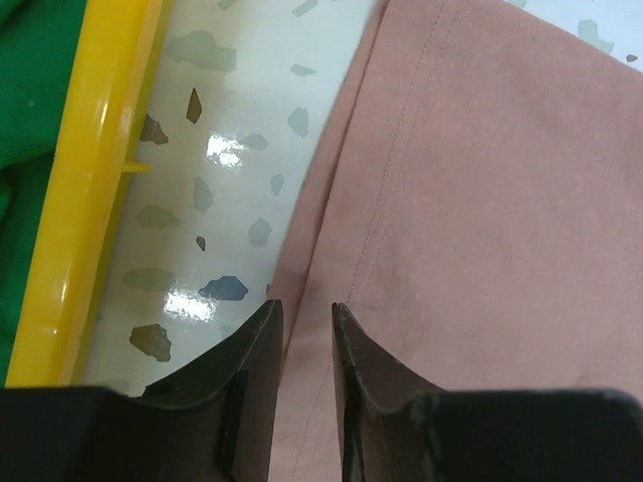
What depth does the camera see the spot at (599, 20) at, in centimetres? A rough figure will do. 16
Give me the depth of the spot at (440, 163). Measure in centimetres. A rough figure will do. 17
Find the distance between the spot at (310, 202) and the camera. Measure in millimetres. 164
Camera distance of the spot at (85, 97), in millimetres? 89
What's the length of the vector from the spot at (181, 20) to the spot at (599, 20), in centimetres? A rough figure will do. 17
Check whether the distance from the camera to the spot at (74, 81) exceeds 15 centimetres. No.
